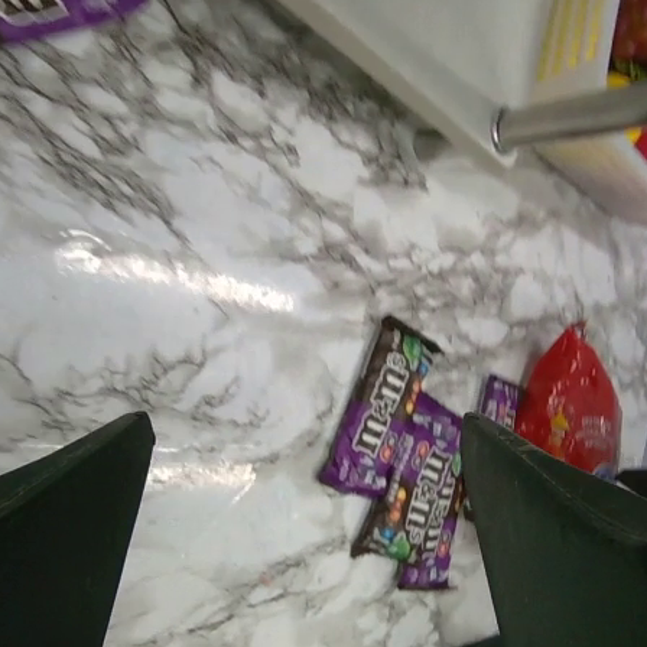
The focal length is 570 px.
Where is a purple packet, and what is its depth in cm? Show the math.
Location: (379, 410)
Edges: (347, 492), (414, 329)
Apparent size = √((414 − 347)² + (492 − 329)²) = 176 px
Actual size ≈ 12.3 cm
Distance from the camera = focal length × actual size / apparent size = 570 × 12.3 / 176 = 39.8 cm
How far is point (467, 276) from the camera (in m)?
0.463
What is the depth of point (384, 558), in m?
0.437
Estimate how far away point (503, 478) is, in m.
0.115
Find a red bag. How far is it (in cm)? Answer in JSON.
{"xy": [569, 412], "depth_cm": 50.5}
